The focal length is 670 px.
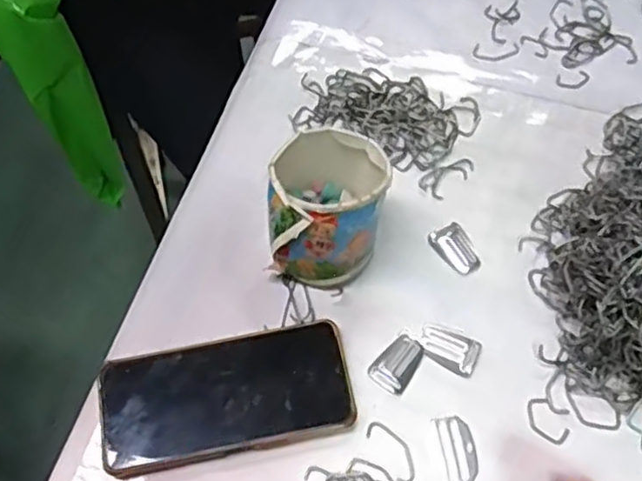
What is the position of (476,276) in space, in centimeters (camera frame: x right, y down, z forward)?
(11.6, 2.7, 49.6)

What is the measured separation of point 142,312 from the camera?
19.66 inches

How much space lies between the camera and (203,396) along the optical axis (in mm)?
447

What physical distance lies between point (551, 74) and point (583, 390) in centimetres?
28.4

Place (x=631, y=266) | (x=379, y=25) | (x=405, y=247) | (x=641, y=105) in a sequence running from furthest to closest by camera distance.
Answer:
(x=379, y=25)
(x=641, y=105)
(x=405, y=247)
(x=631, y=266)

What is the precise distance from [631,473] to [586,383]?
63 mm

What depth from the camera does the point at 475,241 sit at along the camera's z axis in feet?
1.678

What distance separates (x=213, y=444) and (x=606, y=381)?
0.883ft

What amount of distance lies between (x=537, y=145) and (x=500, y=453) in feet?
0.842

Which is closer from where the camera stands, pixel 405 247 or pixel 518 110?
pixel 405 247

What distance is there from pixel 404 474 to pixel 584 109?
1.124 ft

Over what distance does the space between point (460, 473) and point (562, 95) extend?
335mm

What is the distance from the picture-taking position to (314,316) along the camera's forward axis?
0.482m

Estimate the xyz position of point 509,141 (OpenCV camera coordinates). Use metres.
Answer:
(0.157, -0.082, 0.560)

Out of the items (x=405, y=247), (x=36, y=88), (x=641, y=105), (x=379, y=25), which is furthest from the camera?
(x=36, y=88)

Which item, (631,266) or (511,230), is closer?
(631,266)

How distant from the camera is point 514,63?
596 mm

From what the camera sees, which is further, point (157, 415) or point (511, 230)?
point (511, 230)

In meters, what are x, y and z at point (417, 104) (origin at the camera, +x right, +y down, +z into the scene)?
(0.082, -0.115, 0.573)

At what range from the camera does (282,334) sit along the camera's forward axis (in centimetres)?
47.2

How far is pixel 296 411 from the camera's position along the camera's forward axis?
44.2 centimetres

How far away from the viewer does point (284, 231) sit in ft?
1.505

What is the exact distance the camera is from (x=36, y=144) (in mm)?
1504
